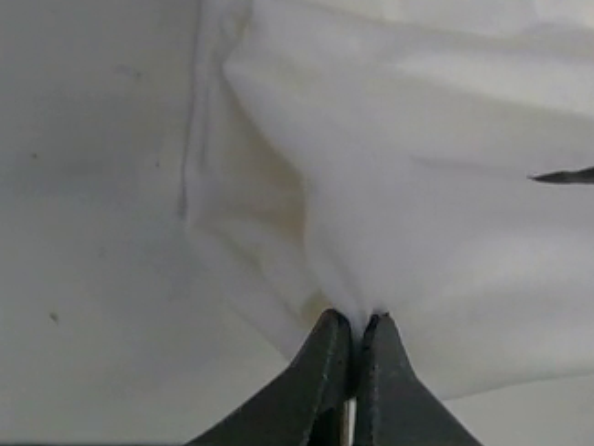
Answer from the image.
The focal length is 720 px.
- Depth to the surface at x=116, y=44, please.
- From the lens, the surface at x=116, y=44 is about 8in away.
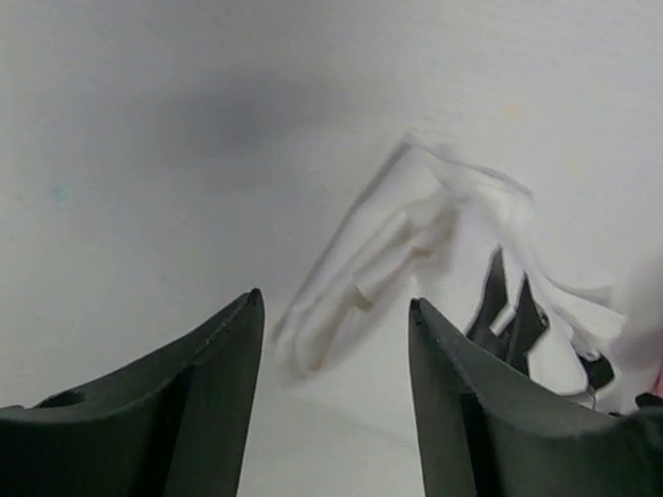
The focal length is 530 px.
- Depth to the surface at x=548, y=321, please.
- From the lens, the surface at x=548, y=321 is about 11in away.
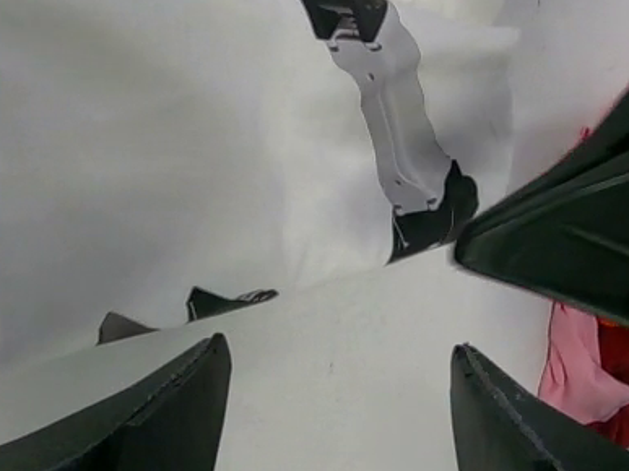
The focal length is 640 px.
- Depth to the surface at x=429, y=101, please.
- From the lens, the surface at x=429, y=101 is about 12in away.
